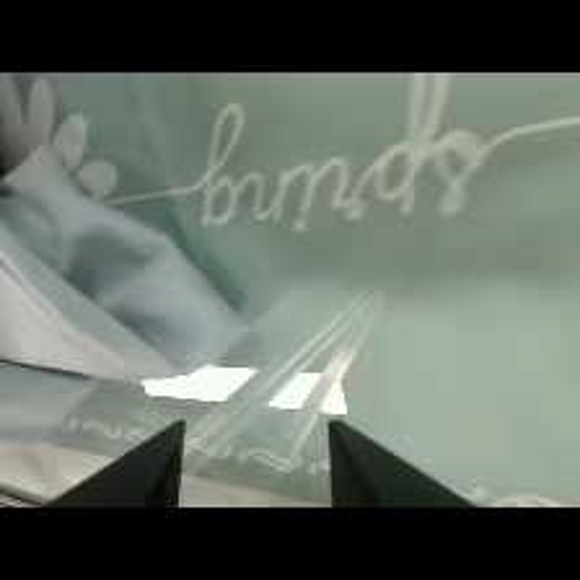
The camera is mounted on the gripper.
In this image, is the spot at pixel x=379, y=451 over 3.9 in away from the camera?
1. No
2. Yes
2. Yes
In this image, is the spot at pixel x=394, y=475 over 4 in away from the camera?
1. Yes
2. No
1. Yes
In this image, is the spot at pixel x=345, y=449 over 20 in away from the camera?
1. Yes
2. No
2. No
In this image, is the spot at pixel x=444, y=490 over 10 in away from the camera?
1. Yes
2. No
2. No
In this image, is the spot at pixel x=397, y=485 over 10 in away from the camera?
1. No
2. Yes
1. No
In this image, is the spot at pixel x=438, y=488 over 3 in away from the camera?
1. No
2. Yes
2. Yes
